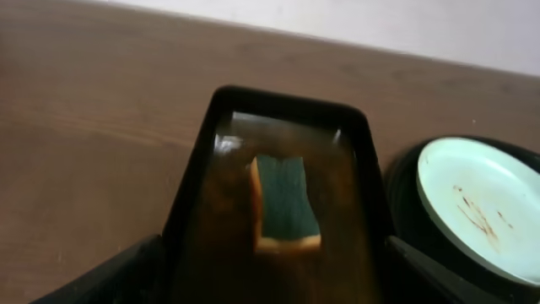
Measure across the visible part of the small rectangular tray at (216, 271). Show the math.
Actual span ≈ 19.1 cm
Edges: (177, 193), (384, 196)
Span in the image = sqrt((384 - 177)^2 + (196 - 193)^2) = 207 px
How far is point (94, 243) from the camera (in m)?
0.22
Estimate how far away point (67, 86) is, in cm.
34.9
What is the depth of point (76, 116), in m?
0.32
